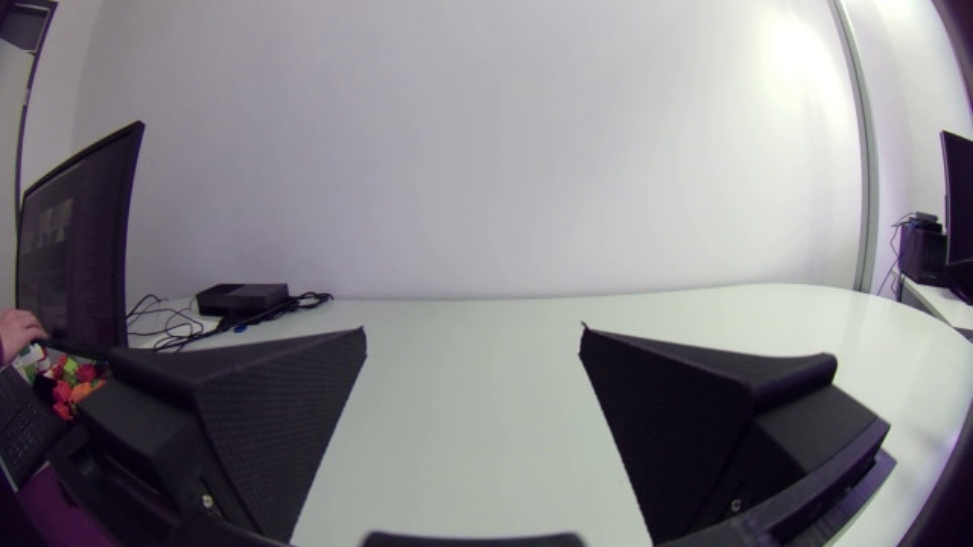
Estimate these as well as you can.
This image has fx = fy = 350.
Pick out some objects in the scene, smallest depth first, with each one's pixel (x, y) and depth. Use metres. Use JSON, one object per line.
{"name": "black rectangular box", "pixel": [221, 300], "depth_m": 0.650}
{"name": "black cable", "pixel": [309, 300], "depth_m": 0.790}

